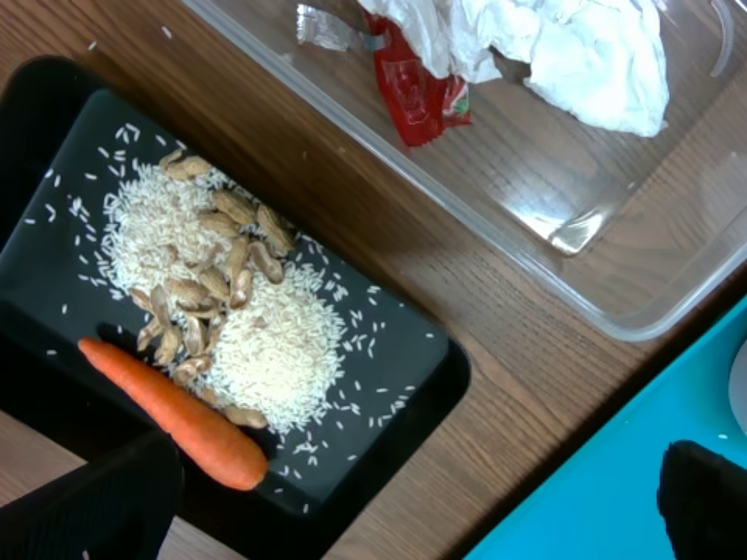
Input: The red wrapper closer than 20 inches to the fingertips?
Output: Yep
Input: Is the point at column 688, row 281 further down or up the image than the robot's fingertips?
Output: Up
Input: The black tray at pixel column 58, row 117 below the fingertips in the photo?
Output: Nope
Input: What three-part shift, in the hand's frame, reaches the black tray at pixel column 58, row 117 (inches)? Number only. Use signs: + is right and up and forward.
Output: (-7.7, 1.3, 8.2)
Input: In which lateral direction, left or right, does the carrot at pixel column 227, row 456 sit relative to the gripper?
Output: left
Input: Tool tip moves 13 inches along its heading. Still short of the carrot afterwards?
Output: Nope
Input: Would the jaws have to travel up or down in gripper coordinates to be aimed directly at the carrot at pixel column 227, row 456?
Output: down
